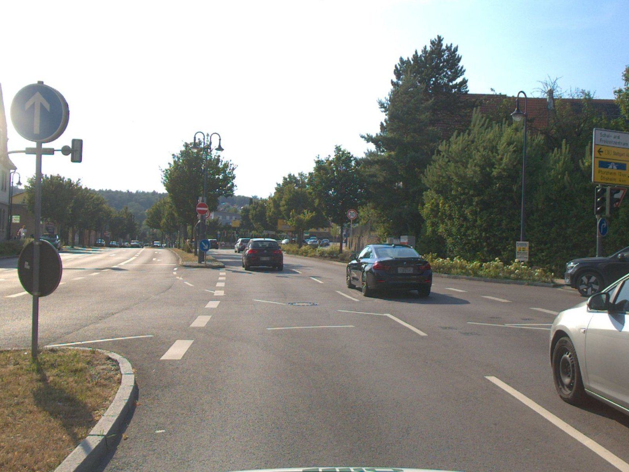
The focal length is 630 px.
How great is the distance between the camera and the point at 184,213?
53181mm

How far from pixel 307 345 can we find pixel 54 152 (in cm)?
3381

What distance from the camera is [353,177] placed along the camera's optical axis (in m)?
39.8

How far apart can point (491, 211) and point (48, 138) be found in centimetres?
2477

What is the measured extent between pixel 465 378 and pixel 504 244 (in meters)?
21.9

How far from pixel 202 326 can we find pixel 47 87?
485cm

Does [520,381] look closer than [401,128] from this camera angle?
Yes

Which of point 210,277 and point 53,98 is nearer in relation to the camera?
point 53,98

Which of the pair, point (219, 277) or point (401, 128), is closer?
point (219, 277)

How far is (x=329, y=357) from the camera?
26.8 feet

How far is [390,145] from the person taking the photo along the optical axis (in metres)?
42.0

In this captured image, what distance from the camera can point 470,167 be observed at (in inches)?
1107

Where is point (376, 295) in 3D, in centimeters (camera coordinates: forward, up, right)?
(1713, -152, 167)

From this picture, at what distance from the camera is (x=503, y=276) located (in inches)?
942

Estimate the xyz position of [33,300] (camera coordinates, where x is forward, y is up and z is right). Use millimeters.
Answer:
(14855, -1423, -6551)

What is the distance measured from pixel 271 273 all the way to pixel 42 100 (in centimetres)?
2049

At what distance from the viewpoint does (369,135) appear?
140ft

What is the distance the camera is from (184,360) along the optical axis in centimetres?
778

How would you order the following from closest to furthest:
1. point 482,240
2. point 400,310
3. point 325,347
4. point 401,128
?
point 325,347, point 400,310, point 482,240, point 401,128

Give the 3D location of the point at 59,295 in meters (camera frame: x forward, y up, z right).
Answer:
(16.09, -1.42, -6.44)

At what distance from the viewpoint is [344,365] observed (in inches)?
302

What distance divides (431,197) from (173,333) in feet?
84.2

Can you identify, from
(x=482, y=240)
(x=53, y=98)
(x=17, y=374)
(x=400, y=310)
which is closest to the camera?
(x=17, y=374)
